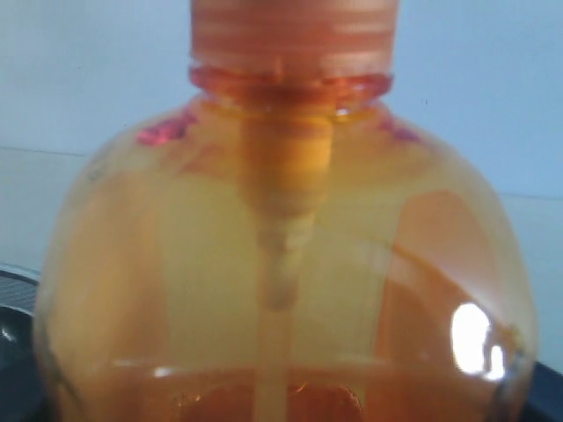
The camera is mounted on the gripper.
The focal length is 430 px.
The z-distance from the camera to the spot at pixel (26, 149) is 55.4 centimeters.
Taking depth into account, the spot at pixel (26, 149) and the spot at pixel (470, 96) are 52.7 centimeters apart.
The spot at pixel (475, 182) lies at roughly 47.4 centimeters from the camera.
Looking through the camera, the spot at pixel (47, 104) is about 51.9 centimeters away.
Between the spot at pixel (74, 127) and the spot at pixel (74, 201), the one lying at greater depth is the spot at pixel (74, 127).
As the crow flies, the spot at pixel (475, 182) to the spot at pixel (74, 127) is 46.9 centimeters.
